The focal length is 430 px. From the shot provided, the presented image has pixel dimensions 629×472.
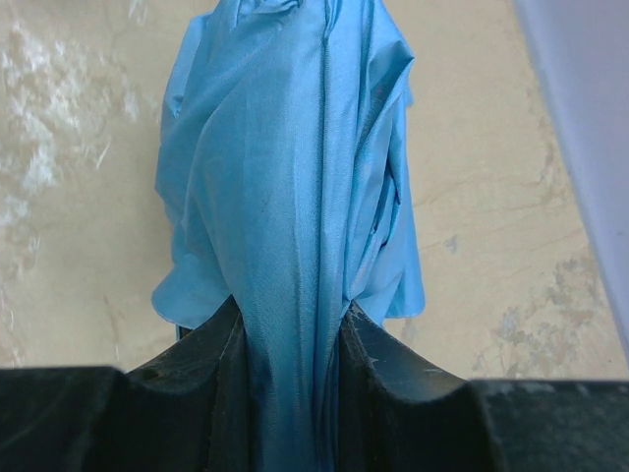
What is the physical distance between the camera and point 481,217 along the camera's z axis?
426mm

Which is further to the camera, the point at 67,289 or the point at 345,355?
the point at 67,289

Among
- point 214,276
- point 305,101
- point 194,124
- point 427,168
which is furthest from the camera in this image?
point 427,168

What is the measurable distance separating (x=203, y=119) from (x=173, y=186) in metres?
0.029

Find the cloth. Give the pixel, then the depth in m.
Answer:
[298, 188], 0.095 m

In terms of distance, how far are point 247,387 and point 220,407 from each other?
2.5 cm

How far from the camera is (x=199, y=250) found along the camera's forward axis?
0.457 ft

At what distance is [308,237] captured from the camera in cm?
9.7

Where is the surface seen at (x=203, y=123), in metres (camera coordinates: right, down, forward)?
(-0.029, -0.030, 0.112)

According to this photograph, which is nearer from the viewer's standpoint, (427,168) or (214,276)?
(214,276)

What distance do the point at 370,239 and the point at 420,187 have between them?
0.300 m

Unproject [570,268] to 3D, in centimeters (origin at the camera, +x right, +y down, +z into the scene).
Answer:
(28.4, 3.7, 47.9)

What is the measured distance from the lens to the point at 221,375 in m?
0.083

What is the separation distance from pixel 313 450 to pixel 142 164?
0.821 ft

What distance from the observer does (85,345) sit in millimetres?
282

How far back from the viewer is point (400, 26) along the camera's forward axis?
1.266 feet

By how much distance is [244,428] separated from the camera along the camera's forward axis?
0.323 ft

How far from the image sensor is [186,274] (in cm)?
15.4
